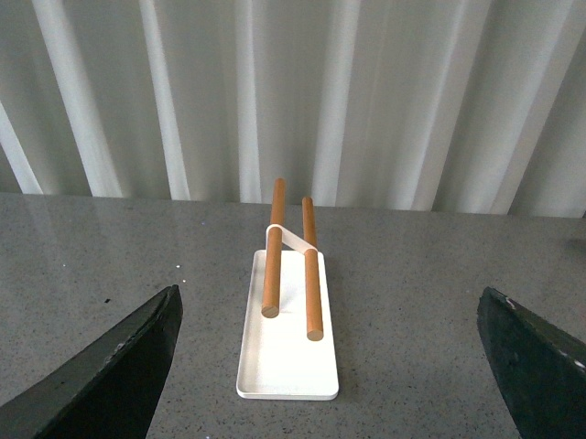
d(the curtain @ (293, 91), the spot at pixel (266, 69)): 7 centimetres
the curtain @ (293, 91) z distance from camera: 64 centimetres
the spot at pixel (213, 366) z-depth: 40 centimetres
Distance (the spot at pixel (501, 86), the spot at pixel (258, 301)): 55 centimetres
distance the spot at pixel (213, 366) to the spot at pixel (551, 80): 67 centimetres
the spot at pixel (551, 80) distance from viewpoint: 59 centimetres
